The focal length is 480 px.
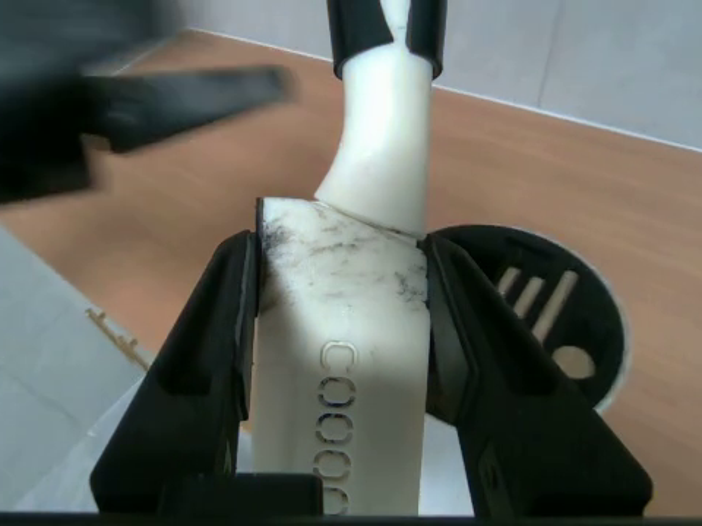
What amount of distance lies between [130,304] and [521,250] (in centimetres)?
46.9

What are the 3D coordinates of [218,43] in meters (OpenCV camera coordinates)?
(-0.284, -0.471, 0.988)

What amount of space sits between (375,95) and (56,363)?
3.850 feet

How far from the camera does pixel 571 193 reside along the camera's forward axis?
1.981 ft

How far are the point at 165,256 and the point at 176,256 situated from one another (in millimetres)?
16

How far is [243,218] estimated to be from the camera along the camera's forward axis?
649 mm

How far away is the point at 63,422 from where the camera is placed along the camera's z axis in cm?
112.7

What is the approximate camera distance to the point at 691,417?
42.4cm

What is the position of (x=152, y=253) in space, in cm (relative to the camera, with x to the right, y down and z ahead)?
(-27.3, -1.3, 63.1)

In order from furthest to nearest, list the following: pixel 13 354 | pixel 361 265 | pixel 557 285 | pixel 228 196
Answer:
pixel 13 354 → pixel 228 196 → pixel 557 285 → pixel 361 265

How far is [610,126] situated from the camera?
2.171 feet

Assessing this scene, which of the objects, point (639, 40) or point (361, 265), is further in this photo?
point (639, 40)

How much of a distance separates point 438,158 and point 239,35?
0.560 meters

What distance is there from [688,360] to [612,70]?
0.359 m

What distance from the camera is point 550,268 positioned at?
320 millimetres

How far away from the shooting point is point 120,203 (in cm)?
71.4

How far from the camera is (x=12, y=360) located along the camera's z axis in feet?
3.161

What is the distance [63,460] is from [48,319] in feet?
1.411

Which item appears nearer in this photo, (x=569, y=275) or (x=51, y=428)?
(x=569, y=275)

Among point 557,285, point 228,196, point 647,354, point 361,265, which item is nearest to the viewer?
point 361,265

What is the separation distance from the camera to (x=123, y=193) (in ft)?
2.392

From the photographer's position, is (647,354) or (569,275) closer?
(569,275)

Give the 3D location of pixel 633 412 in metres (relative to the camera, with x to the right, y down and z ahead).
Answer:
(0.241, 0.129, 0.431)
